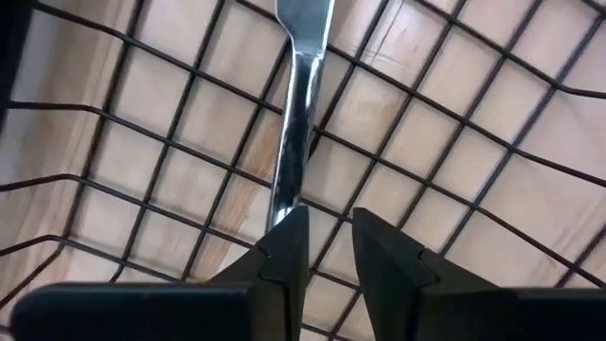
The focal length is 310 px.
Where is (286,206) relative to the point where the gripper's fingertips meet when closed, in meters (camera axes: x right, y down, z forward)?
(-0.017, -0.006, 0.010)

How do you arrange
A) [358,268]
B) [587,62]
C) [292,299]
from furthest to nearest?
1. [587,62]
2. [358,268]
3. [292,299]

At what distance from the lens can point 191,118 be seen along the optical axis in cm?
11.7

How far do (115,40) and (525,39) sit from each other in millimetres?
152

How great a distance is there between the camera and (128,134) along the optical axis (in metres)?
0.117

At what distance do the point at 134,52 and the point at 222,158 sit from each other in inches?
1.92

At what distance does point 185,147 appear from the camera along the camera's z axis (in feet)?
0.390

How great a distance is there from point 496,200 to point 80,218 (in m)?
0.177

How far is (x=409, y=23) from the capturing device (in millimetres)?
112

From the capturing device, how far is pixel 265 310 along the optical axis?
0.039m

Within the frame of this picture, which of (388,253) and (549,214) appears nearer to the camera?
(388,253)

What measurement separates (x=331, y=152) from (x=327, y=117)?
0.56 inches

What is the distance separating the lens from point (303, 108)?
0.111 metres

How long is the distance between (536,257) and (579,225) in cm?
2.3

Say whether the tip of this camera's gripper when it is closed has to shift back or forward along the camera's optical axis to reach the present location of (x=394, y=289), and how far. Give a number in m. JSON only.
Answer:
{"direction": "back", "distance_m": 0.039}

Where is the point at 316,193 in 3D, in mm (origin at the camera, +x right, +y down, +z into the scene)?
(5, 8, 128)

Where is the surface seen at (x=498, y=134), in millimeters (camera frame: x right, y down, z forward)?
(80, -16, 126)

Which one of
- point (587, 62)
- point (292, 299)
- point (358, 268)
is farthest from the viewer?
point (587, 62)

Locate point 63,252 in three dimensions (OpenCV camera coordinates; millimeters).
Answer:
(-102, 33, 128)

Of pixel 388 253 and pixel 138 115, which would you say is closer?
pixel 388 253

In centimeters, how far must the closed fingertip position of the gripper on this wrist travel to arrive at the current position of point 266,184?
3.4

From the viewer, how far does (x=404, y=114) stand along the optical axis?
4.75 inches

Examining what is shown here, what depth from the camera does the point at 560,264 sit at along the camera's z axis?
0.145 metres

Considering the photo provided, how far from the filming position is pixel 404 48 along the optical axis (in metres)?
0.114

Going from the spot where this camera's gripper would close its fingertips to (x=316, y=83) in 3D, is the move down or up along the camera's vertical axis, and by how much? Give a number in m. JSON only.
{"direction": "up", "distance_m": 0.051}

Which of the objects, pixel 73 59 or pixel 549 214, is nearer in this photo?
pixel 73 59
